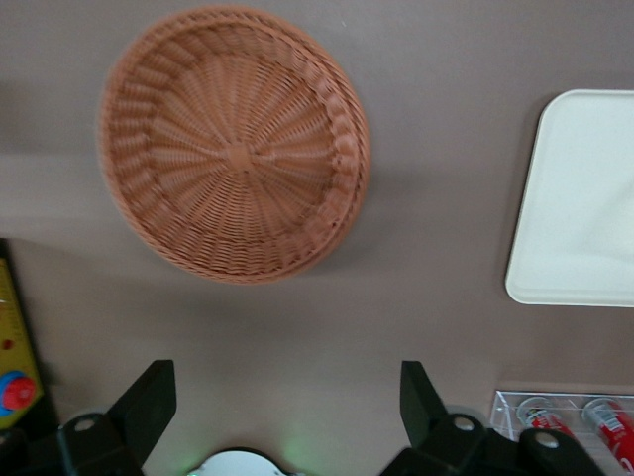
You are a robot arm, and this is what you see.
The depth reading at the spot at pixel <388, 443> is 62.0 cm.
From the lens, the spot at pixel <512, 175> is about 45.5 cm away.
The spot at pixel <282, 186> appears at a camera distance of 46.3 cm.
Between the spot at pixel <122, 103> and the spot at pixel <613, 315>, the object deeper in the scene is the spot at pixel <613, 315>.
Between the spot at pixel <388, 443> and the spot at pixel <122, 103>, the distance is 61.1 cm.
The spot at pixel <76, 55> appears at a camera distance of 42.5 cm.
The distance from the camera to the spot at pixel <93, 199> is 48.7 cm.
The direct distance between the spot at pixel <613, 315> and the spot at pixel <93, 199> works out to 70.6 cm.
